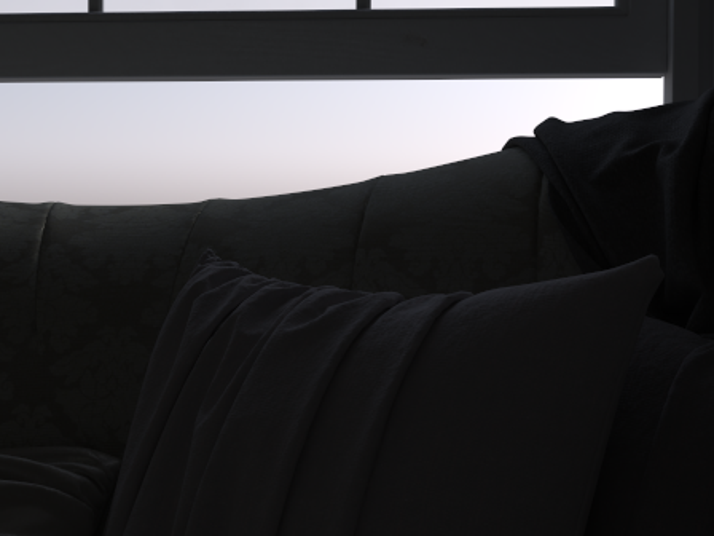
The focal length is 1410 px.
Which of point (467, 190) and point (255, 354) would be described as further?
point (467, 190)

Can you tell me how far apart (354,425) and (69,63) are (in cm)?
122

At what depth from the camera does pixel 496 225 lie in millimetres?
1571

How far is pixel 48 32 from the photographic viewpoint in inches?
88.2

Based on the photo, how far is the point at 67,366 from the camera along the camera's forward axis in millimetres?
1578

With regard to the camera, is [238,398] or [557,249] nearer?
[238,398]

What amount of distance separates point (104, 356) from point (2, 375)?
117mm

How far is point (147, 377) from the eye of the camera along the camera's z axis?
4.68 ft

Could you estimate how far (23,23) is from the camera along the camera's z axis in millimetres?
2245

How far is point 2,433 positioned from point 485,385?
632 millimetres

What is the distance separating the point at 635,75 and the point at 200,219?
82 centimetres

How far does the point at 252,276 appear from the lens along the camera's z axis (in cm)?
145

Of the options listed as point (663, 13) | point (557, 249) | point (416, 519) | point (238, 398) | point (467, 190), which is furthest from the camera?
point (663, 13)

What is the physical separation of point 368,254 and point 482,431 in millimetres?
461

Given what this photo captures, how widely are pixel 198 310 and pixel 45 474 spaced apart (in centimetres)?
24

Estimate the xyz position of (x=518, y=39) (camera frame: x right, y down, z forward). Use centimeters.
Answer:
(25, -35, 218)

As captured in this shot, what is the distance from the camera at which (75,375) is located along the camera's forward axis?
157 cm

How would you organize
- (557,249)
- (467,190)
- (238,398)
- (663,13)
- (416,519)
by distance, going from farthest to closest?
1. (663,13)
2. (467,190)
3. (557,249)
4. (238,398)
5. (416,519)

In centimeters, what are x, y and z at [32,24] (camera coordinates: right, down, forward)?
(-51, -38, 224)

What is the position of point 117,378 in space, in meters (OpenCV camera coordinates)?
(-0.27, 0.12, 1.57)

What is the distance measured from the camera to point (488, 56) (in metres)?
2.18

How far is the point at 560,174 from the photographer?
1.58 m

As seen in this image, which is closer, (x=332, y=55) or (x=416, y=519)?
(x=416, y=519)
